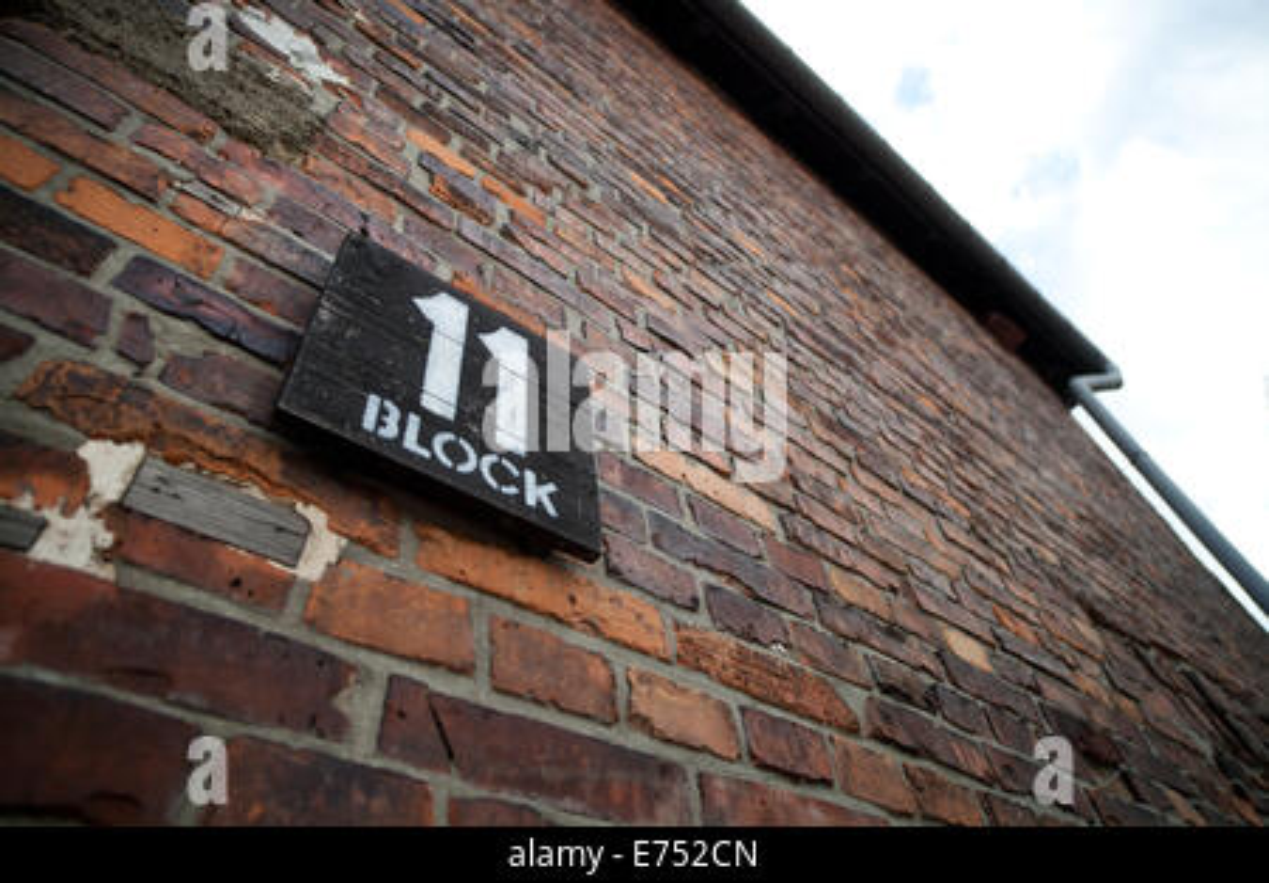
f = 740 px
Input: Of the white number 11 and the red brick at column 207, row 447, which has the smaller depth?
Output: red brick
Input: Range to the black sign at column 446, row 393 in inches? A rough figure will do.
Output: 21
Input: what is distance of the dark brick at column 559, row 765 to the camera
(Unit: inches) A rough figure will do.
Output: 18
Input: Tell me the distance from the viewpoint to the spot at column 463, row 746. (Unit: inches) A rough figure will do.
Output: 17
